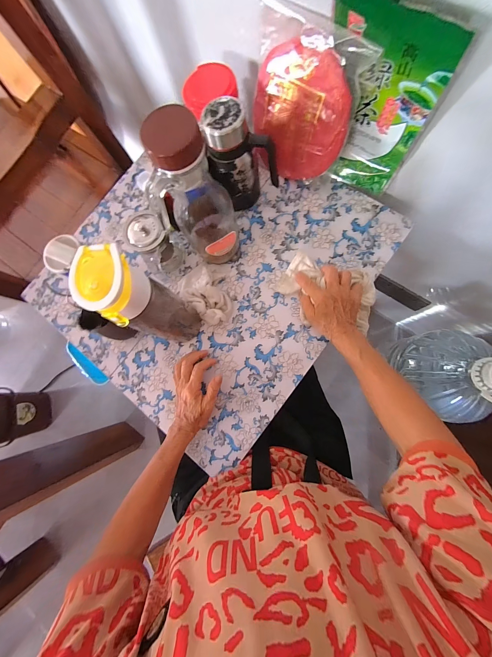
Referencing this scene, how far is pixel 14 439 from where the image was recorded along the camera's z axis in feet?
3.01

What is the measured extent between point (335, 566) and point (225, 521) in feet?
0.45

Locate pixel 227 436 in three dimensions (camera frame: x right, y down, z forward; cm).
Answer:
(-3.4, 19.3, 44.3)

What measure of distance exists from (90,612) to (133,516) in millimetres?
96

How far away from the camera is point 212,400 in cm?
41.3

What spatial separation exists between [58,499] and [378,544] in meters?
1.34

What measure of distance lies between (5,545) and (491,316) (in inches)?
66.50

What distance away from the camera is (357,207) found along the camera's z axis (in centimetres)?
48.7

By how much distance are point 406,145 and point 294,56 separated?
0.22 meters

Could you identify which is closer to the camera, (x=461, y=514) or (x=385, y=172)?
(x=461, y=514)

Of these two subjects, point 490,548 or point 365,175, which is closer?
point 490,548

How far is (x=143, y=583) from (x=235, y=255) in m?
0.50

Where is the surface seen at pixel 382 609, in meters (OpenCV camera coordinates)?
(0.094, 0.193, 0.170)

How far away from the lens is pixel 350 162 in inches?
18.68

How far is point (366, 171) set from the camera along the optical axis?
1.548 feet

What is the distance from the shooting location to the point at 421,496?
0.24 metres

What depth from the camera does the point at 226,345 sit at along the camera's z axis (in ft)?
1.54

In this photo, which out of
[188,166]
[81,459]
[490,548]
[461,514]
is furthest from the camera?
[81,459]

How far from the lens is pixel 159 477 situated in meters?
0.37

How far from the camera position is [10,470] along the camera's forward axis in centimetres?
57.6

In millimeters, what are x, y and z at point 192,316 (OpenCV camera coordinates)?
(-104, -23, 478)

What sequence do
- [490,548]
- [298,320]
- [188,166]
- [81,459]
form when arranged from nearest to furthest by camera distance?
1. [490,548]
2. [188,166]
3. [298,320]
4. [81,459]

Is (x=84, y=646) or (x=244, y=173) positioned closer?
(x=84, y=646)
